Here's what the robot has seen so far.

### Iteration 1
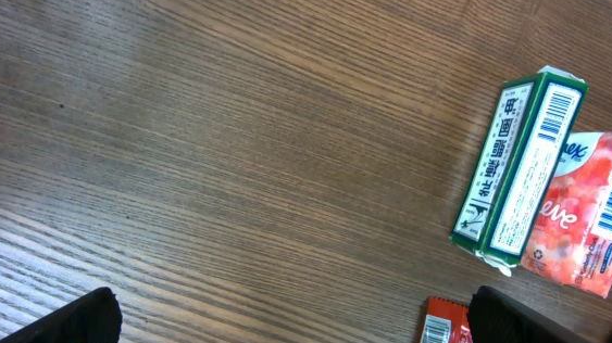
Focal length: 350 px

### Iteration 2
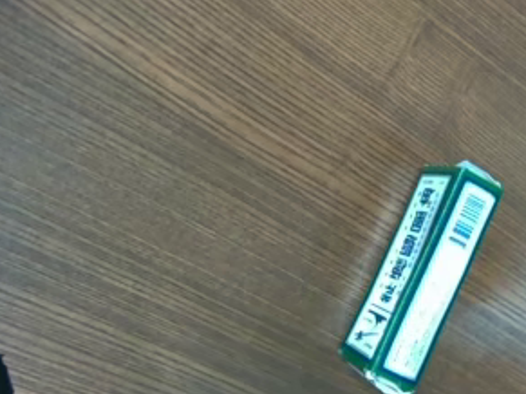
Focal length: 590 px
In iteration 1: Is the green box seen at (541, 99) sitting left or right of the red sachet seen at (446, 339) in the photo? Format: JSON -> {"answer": "right"}
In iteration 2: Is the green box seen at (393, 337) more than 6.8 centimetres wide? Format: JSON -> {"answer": false}
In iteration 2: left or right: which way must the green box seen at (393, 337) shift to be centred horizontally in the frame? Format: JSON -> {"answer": "left"}
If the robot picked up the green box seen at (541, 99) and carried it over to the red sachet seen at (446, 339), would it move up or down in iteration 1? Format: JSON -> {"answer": "down"}
